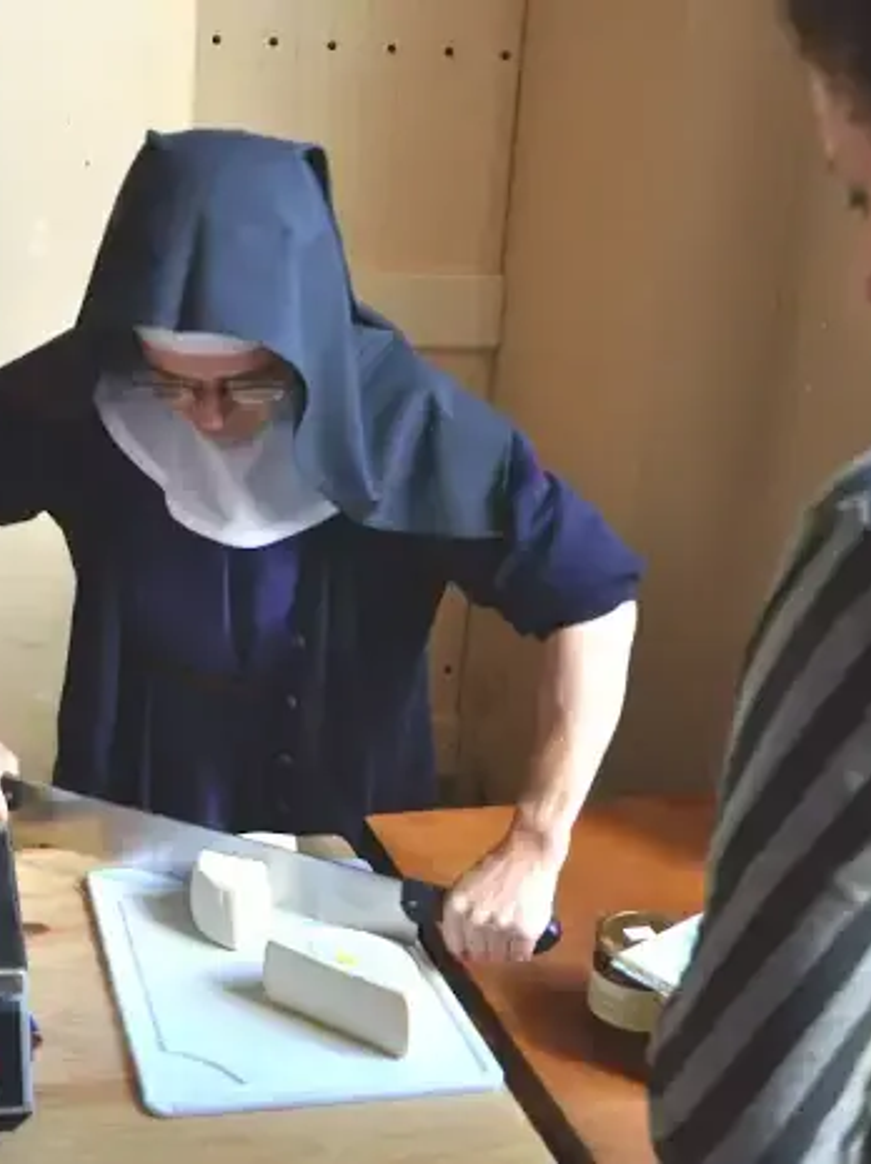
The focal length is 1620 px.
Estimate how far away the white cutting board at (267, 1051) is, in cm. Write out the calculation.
Edges: (88, 874), (503, 1087)
Physical size ≈ 26.9 cm
Apparent size = sqrt((503 - 88)^2 + (1087 - 874)^2) = 466 px
Depth = focal length * physical size / apparent size = 1620 * 26.9 / 466 = 93.5 cm
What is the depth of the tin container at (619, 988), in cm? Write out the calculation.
Edges: (635, 910), (619, 1030)
Physical size ≈ 7.4 cm
Apparent size = sqrt((635 - 619)^2 + (1030 - 910)^2) = 121 px
Depth = focal length * physical size / apparent size = 1620 * 7.4 / 121 = 99.1 cm
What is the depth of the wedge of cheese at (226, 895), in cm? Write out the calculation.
Edges: (232, 856), (232, 950)
Physical size ≈ 6.0 cm
Apparent size = 950 - 856 = 94 px
Depth = focal length * physical size / apparent size = 1620 * 6.0 / 94 = 103.4 cm
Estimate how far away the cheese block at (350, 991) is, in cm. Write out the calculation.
Edges: (266, 944), (411, 1010)
Physical size ≈ 9.3 cm
Apparent size = sqrt((411 - 266)^2 + (1010 - 944)^2) = 159 px
Depth = focal length * physical size / apparent size = 1620 * 9.3 / 159 = 94.8 cm
